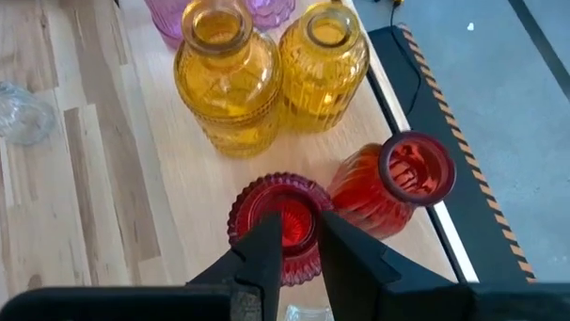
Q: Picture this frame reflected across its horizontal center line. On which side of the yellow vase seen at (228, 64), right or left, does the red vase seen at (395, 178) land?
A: right
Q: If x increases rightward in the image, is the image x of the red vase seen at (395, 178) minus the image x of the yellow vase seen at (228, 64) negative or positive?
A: positive
